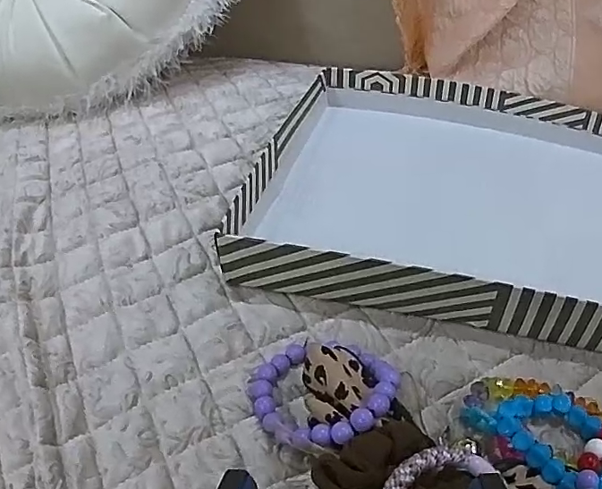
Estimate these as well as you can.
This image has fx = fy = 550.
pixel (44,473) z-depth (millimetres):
221
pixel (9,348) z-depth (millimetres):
280
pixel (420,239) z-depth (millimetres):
328
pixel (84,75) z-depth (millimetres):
472
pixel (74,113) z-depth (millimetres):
493
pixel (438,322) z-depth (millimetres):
281
